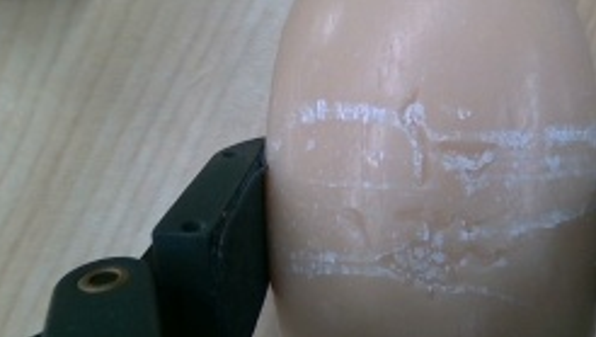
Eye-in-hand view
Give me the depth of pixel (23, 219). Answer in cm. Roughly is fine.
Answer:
14 centimetres
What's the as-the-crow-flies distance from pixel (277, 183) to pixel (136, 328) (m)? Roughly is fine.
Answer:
0.03 metres
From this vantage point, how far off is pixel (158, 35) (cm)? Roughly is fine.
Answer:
13 centimetres
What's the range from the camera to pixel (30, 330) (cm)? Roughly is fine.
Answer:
14 centimetres
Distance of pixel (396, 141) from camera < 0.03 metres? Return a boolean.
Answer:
false
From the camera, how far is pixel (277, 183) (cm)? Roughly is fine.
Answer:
9 centimetres
